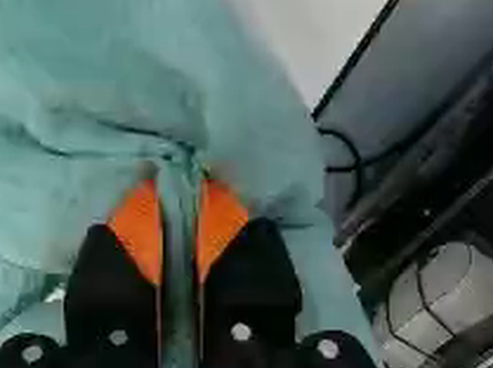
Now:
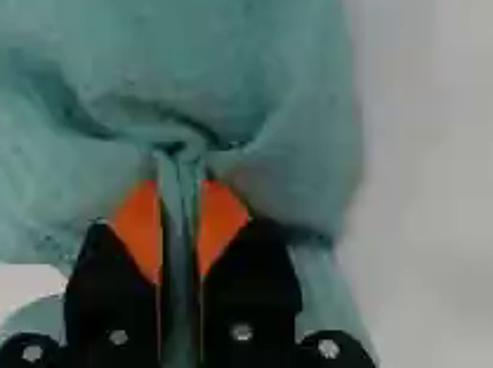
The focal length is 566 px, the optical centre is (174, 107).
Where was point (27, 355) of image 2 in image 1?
on the gripper
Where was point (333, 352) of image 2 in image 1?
on the gripper
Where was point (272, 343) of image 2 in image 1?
on the gripper
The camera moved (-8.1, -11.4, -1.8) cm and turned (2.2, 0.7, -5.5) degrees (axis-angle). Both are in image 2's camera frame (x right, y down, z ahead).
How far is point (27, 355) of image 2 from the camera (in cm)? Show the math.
Same point in image 1: it moves with the camera, so can't triangulate
Depth ≈ 12.3 cm
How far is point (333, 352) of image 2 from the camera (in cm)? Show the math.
Same point in image 1: it moves with the camera, so can't triangulate
Depth ≈ 12.2 cm
